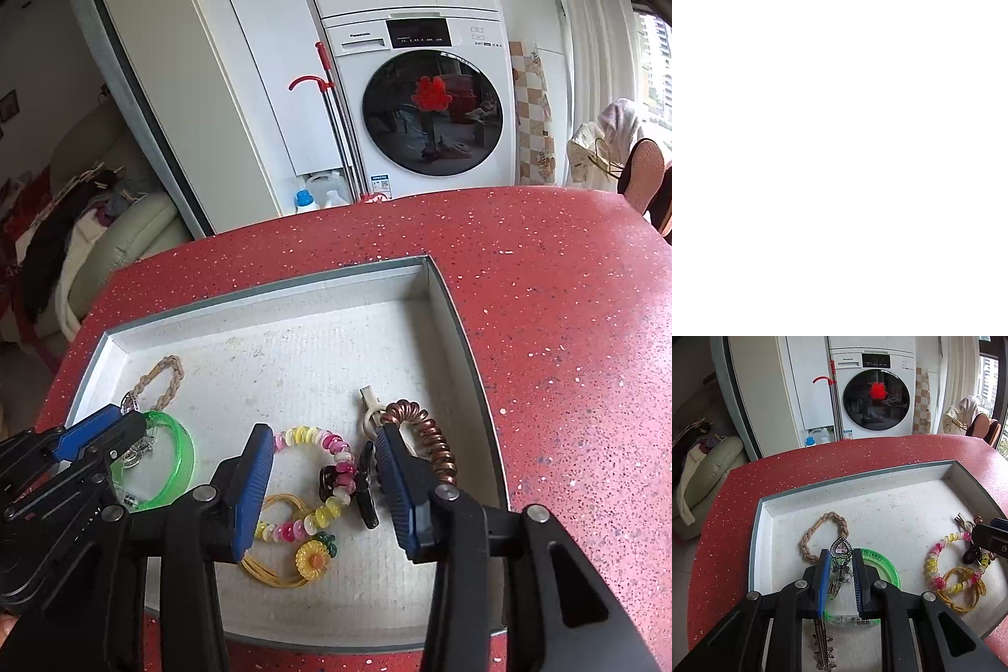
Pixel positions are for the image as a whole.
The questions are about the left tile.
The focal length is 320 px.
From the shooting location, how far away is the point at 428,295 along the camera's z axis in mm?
213

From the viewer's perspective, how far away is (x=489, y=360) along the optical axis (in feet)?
0.590

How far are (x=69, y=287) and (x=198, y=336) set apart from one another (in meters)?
0.878

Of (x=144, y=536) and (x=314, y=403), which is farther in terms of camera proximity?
(x=314, y=403)

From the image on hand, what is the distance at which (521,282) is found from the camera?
213 mm

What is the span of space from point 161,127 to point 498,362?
1041mm

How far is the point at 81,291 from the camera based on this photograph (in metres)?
0.739

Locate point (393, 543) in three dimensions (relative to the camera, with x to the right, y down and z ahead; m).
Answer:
(0.028, 0.097, 0.125)

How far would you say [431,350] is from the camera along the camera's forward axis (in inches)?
7.50

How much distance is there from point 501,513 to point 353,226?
0.289 meters

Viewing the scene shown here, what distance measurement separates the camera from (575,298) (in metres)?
0.191

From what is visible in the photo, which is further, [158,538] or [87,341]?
[87,341]

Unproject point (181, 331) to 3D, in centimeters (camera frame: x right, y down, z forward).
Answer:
(-12.8, -0.5, 24.3)

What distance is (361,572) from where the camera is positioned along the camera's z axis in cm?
11.8

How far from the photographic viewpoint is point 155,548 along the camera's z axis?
0.193ft

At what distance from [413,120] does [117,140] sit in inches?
47.64

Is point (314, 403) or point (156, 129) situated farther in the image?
point (156, 129)
